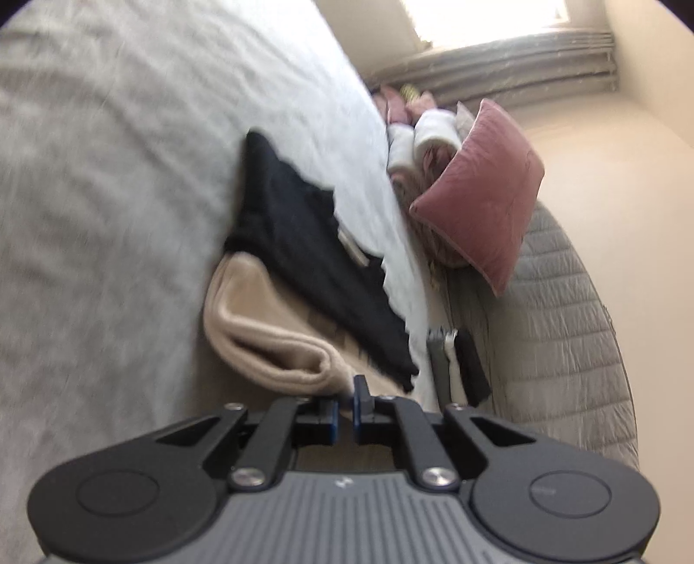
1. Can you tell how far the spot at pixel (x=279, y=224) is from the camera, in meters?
0.239 meters
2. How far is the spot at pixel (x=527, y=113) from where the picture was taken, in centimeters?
188.7 centimeters
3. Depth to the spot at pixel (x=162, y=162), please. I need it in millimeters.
163 millimeters
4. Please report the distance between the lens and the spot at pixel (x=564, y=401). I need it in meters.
0.837 meters
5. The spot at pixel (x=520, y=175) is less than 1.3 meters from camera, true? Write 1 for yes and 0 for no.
1
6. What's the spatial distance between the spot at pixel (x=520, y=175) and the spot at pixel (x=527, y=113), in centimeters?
166.2 centimeters
